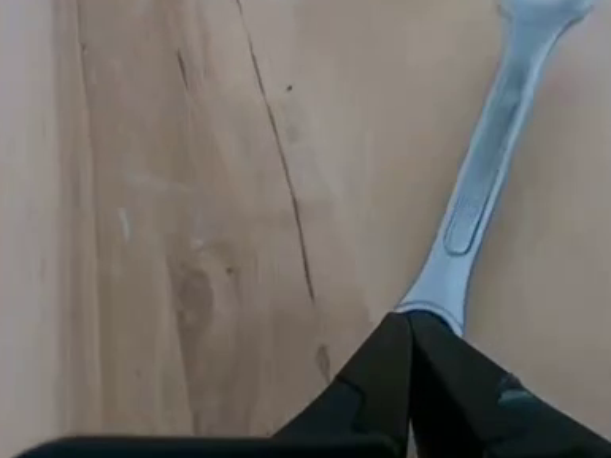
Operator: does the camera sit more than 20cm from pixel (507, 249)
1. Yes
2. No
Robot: 2. No
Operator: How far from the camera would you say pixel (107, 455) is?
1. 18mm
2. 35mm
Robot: 2. 35mm
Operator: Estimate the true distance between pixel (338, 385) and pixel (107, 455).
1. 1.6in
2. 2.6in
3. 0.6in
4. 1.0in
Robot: 1. 1.6in
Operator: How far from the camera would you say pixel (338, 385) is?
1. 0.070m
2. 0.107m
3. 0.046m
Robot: 1. 0.070m
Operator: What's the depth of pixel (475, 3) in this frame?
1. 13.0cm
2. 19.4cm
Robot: 1. 13.0cm
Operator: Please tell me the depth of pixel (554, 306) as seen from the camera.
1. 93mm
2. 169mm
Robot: 1. 93mm
